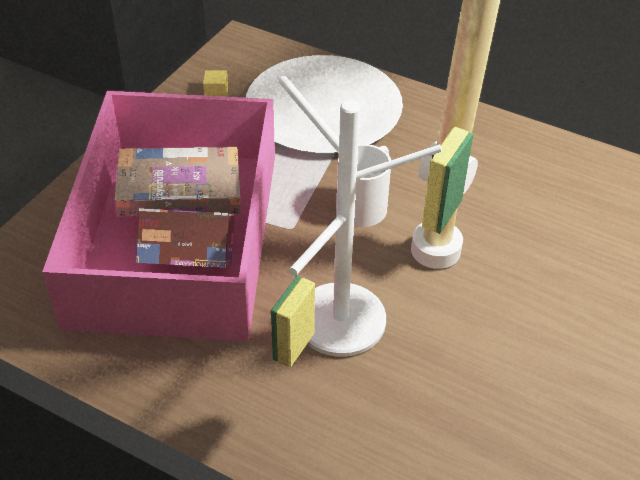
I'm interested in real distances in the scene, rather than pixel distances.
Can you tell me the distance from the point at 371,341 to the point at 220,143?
448 millimetres

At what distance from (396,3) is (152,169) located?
187.5 centimetres

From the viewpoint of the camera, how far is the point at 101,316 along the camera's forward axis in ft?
4.147

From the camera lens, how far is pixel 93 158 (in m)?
1.381

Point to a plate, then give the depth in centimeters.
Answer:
(326, 96), 165.5 centimeters

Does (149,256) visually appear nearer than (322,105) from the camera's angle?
Yes

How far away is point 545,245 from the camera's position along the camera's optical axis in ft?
4.650

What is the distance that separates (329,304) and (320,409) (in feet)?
0.541

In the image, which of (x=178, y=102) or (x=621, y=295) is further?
(x=178, y=102)

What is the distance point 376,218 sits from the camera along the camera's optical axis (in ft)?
4.707

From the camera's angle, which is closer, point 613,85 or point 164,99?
point 164,99

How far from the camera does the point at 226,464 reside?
1153 mm

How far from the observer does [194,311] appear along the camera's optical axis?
4.082 feet

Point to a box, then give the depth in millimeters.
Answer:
(185, 238), 1310 millimeters

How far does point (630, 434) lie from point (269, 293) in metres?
0.517

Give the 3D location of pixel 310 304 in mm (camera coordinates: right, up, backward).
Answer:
(-11, -74, -1079)

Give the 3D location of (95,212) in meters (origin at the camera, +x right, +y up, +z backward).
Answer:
(-0.335, 0.041, -1.407)

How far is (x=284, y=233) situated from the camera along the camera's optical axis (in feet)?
4.683

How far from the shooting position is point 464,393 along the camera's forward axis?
1.230m
